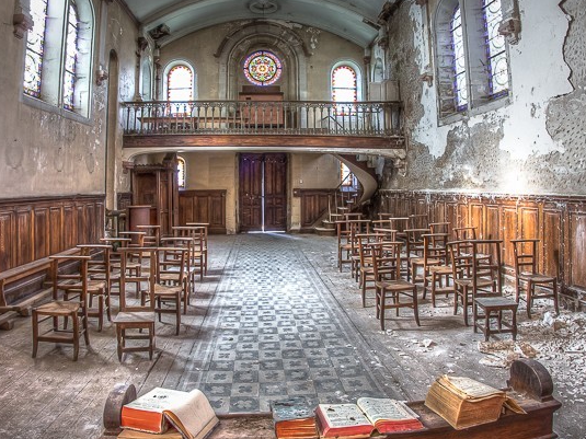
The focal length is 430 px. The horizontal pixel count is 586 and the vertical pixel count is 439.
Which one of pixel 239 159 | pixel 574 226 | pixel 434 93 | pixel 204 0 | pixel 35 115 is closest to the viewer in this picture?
pixel 574 226

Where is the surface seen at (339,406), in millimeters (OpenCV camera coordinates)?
(188, 767, 1840)

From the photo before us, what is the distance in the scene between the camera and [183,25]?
1381cm

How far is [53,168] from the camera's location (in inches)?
287

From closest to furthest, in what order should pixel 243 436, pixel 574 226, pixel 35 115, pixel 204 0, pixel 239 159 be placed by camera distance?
pixel 243 436
pixel 574 226
pixel 35 115
pixel 204 0
pixel 239 159

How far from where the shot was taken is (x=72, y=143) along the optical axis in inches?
316

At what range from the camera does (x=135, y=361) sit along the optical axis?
4.10m

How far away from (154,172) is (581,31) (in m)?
10.3

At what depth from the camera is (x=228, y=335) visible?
15.7ft

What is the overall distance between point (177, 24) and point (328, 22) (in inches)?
200

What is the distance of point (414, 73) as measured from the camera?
10.6 meters

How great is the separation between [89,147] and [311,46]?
9.32 m

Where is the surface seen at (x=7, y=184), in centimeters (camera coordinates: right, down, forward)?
(-405, -52, 601)

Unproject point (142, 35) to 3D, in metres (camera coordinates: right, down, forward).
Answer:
(-4.24, -5.21, 11.66)

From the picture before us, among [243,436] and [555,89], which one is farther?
[555,89]

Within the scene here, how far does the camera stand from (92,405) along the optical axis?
130 inches

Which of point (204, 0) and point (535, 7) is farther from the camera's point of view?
point (204, 0)

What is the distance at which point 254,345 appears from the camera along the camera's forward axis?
14.7ft

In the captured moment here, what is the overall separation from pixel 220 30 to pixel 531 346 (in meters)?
14.1

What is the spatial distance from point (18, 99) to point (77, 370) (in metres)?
4.41

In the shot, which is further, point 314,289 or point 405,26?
point 405,26

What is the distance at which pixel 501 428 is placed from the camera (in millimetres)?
1826

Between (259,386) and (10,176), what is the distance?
4934 mm
